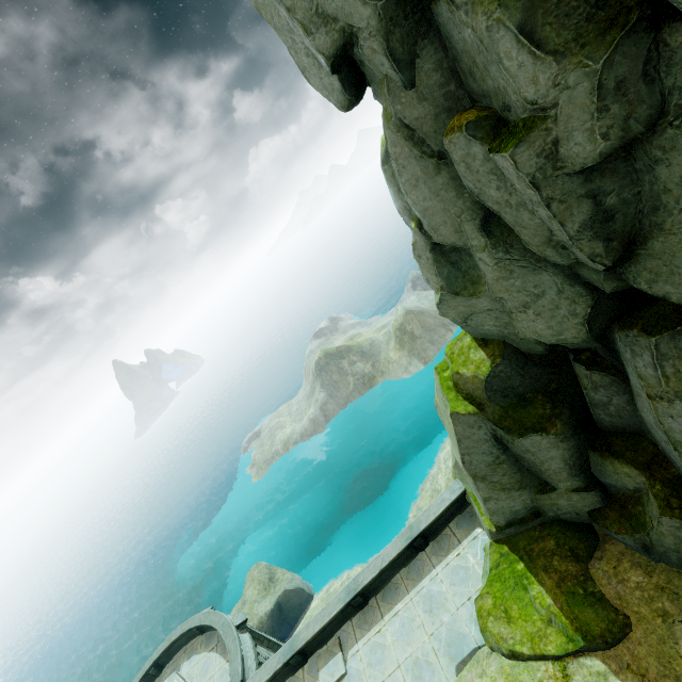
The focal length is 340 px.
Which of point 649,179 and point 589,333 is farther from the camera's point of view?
point 589,333

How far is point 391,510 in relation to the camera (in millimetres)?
32875

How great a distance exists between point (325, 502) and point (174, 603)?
33789mm

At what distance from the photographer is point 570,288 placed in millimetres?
7305

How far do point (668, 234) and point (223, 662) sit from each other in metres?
25.5

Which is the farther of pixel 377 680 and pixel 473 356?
pixel 377 680

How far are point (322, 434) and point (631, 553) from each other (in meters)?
42.3

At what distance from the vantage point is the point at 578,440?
33.5ft

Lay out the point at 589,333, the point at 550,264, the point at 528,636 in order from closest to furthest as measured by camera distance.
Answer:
the point at 550,264
the point at 589,333
the point at 528,636

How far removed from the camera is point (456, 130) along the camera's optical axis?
5.60 m

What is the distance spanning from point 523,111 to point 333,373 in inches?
1888

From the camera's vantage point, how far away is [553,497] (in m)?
11.3

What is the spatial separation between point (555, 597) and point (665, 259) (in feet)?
33.1

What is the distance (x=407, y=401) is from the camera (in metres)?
42.8

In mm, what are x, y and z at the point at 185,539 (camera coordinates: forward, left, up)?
(63875, 29043, -37227)

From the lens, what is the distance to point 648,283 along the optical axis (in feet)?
19.5

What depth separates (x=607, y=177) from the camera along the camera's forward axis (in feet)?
15.8

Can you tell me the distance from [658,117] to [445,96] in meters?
3.20

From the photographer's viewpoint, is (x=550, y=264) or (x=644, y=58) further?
(x=550, y=264)

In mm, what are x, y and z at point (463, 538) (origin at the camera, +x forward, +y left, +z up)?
(14133, -5057, -8193)

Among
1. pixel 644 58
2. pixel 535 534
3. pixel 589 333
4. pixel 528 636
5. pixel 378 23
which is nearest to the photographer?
pixel 644 58

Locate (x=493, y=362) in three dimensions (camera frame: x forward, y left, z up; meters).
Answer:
(10.79, -4.84, -0.69)

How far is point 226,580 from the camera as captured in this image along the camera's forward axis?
43562mm
